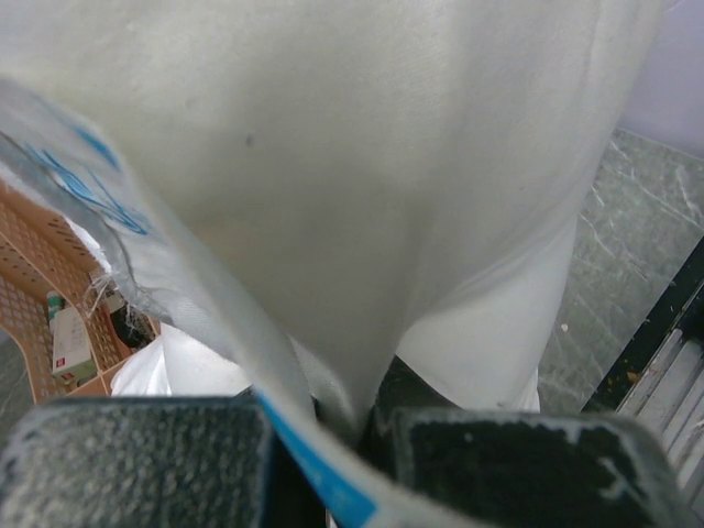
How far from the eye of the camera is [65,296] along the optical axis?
2.024ft

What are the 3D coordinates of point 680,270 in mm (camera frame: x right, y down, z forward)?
(479, 4, 618)

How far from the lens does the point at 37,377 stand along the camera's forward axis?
561 mm

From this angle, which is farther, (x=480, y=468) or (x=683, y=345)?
(x=683, y=345)

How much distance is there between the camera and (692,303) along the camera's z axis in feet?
1.919

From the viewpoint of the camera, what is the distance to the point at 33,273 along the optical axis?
0.652m

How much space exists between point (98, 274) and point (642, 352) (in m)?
0.827

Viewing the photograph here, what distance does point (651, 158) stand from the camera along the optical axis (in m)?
0.742

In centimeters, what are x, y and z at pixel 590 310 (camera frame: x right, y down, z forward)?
(33.6, 6.1, 60.0)

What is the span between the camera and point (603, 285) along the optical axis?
0.619 metres

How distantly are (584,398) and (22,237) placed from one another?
767mm

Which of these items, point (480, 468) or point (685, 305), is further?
point (685, 305)

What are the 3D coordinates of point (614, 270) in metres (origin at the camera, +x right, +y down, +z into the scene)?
(0.389, 0.004, 0.630)

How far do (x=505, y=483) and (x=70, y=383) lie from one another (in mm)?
728

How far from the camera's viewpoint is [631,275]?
0.623 meters

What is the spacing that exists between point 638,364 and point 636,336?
41mm

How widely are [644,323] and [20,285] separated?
90.8 centimetres

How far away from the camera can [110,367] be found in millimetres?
570

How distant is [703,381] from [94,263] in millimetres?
899

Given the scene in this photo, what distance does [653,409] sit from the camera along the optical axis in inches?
20.31
